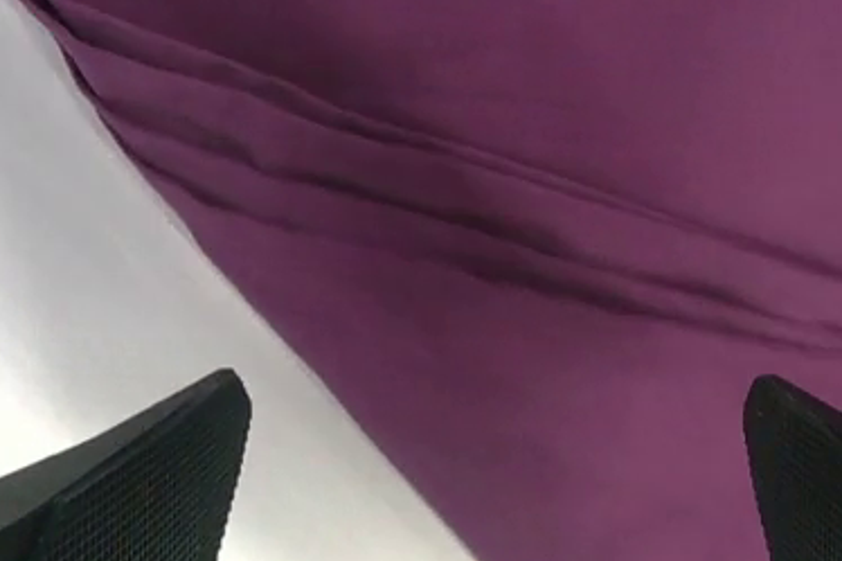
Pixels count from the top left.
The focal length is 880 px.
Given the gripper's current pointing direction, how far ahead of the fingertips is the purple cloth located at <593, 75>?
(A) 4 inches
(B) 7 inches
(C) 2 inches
C
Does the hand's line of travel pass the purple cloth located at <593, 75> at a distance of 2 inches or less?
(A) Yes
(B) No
A
